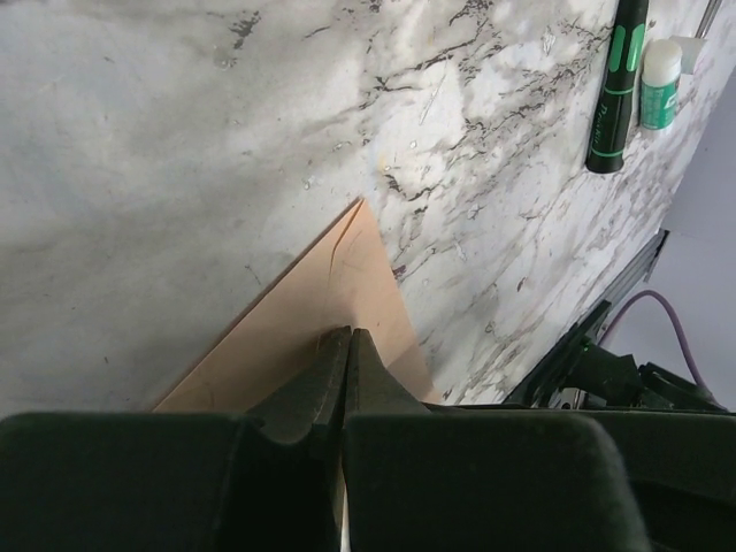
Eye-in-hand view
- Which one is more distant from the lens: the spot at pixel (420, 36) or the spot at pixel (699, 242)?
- The spot at pixel (699, 242) is the farther one.
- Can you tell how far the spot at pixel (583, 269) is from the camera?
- 38.6 cm, roughly.
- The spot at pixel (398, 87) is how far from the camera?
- I'd estimate 12.0 cm.
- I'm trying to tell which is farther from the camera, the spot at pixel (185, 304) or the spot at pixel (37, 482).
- The spot at pixel (185, 304) lies farther out.
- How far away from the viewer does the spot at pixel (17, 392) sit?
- Looks like 8.2 cm.
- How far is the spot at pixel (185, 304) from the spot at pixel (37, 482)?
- Straight line: 7.3 cm.
